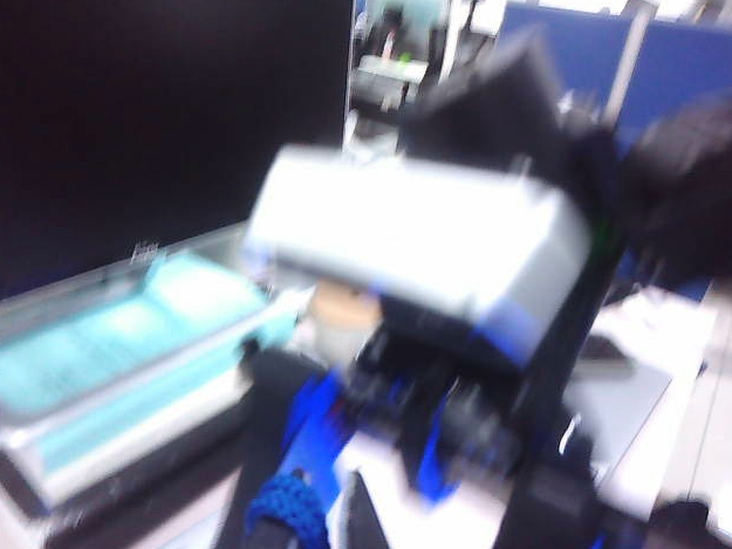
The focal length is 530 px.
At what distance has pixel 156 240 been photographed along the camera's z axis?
1.542 feet

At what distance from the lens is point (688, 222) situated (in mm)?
179

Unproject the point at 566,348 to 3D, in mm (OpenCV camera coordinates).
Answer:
(68, 25, 180)

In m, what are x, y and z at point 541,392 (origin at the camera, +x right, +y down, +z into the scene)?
(0.056, 0.038, 0.169)

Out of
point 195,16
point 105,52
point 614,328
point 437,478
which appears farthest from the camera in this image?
point 614,328

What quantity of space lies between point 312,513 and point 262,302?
1.613 feet

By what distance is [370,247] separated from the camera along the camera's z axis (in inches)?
4.50

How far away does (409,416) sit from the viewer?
0.168 metres

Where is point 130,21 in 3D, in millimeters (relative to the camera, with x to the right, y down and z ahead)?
(-168, -181, 386)

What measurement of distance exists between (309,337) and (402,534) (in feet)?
0.773

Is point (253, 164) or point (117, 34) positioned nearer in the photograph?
point (117, 34)

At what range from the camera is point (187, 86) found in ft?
1.452

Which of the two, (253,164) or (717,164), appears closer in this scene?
(717,164)

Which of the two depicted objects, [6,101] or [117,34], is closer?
[6,101]

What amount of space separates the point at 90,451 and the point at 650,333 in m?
0.716

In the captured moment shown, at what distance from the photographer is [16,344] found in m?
0.465

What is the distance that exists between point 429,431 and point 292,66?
458 millimetres

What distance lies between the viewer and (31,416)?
1.294 feet

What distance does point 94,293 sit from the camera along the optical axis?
0.541 metres

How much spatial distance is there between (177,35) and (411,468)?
38.9 centimetres

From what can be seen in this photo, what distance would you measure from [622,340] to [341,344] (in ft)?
1.338

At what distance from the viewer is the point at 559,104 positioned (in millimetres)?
182

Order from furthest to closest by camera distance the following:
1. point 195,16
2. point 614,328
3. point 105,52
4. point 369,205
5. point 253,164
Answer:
point 614,328 > point 253,164 > point 195,16 > point 105,52 > point 369,205
